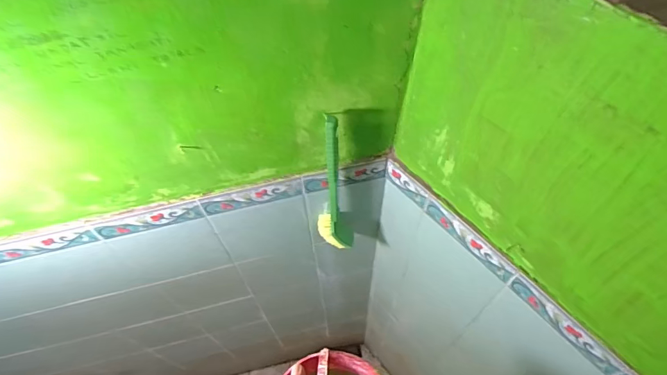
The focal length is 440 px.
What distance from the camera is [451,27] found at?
1.867 feet

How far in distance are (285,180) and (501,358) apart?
2.126 ft

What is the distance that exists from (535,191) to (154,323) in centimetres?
130.8

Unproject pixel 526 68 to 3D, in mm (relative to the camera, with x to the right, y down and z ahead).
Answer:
(226, -140, 517)

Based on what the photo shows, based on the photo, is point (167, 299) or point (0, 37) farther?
point (167, 299)

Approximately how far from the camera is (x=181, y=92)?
24.45 inches

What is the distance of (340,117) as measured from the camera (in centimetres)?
76.2

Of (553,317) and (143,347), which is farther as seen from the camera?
(143,347)

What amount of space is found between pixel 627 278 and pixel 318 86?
1.608ft

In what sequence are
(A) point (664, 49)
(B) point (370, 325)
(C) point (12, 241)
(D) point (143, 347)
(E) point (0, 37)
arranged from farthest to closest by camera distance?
(B) point (370, 325), (D) point (143, 347), (C) point (12, 241), (E) point (0, 37), (A) point (664, 49)

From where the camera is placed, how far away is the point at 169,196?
84.5cm

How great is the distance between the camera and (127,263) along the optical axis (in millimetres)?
1095

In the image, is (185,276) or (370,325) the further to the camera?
(370,325)

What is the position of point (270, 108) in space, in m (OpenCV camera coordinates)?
(-0.097, -0.122, 0.685)

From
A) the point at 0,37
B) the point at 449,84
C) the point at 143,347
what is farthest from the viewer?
the point at 143,347

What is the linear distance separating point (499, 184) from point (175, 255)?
2.606 feet

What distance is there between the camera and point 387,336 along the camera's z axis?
1.887 metres

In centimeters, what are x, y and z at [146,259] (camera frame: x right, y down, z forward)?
(-46.3, 17.7, 109.2)

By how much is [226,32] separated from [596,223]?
525 mm

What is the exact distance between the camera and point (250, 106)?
0.674 m

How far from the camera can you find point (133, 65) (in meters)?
0.564

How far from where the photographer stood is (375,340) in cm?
202.1

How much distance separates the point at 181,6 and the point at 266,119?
0.231 metres
